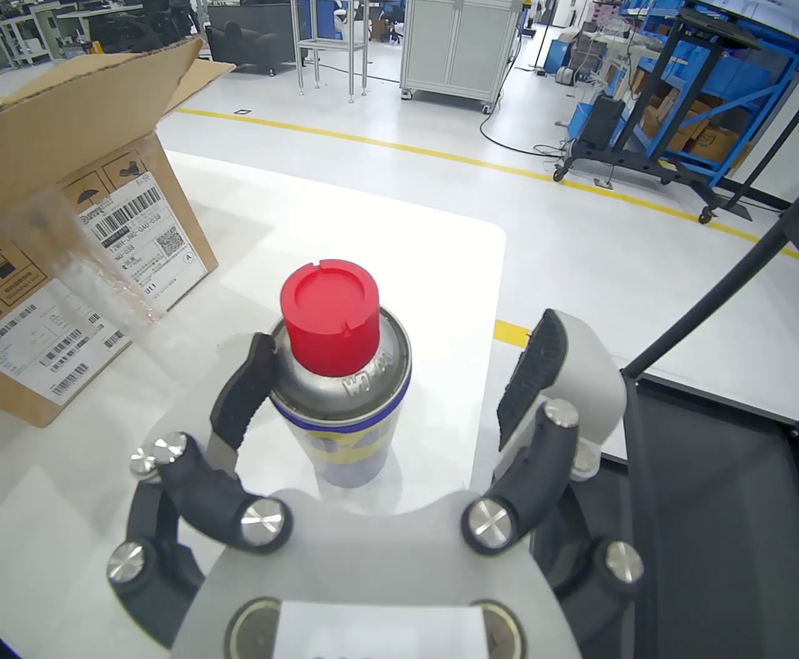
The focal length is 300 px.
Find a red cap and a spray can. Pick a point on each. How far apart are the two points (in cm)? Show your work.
Red cap: at (328, 314), depth ≈ 9.5 cm
Spray can: at (348, 400), depth ≈ 11.1 cm
Offset across the image ≈ 3.2 cm
Depth offset = 11.1 - 9.5 = 1.6 cm
Total distance = √(offset across the image² + depth offset²) = √(3.2² + 1.6²) = 3.6 cm
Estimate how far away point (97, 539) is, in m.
0.20
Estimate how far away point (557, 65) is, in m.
3.67
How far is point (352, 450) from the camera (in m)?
0.14
